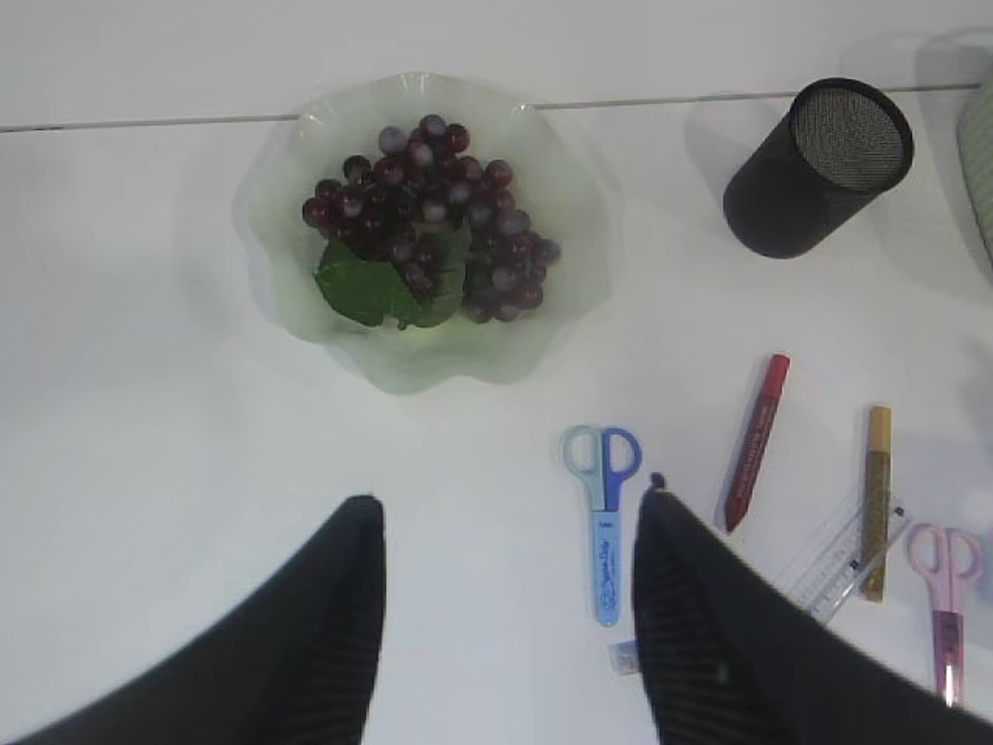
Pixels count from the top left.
Query: camera frame (x right, y up, z backward): where is the blue scissors relative to the fingertip point, in meters?
Result: (0.063, -0.052, -0.377)
Query: vector from the fingertips to the grape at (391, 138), camera axes (x right, y up, z backward), in meters?
Result: (-0.068, 0.161, -0.355)
